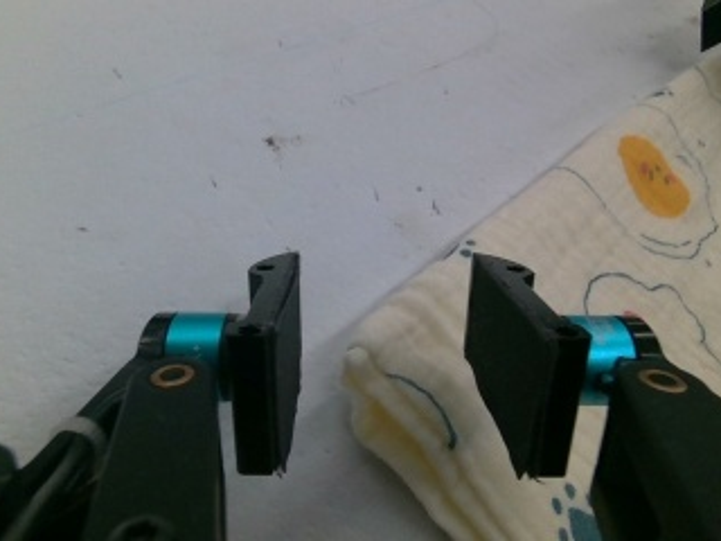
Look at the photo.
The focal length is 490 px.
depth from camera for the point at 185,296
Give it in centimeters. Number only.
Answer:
12.3
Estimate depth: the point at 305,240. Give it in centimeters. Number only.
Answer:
14.3
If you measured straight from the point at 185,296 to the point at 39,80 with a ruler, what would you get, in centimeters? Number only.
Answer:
9.2
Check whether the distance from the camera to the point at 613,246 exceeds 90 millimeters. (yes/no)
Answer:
Yes
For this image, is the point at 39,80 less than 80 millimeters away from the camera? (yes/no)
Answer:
No
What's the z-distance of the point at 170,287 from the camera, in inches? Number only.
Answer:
4.8
